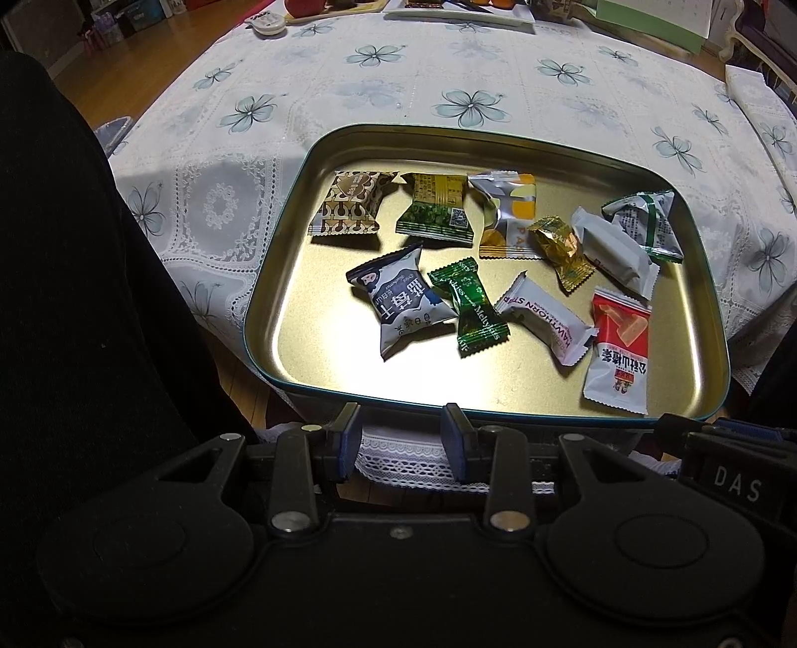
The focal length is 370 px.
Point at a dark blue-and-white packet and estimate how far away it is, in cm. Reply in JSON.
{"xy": [401, 304], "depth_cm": 21.2}
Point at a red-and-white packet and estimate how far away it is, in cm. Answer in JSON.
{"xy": [619, 351], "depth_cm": 20.2}
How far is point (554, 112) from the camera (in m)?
0.329
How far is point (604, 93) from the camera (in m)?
0.353
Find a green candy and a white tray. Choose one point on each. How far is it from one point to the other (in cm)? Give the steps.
Green candy: pixel (471, 307), depth ≈ 21.8 cm
White tray: pixel (459, 12), depth ≈ 43.1 cm
Offset across the image ≈ 49.0 cm
Depth offset = 43.1 - 21.8 = 21.3 cm
Distance = sqrt(offset across the image^2 + depth offset^2) = sqrt(49.0^2 + 21.3^2) = 53.4 cm
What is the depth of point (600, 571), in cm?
4.2
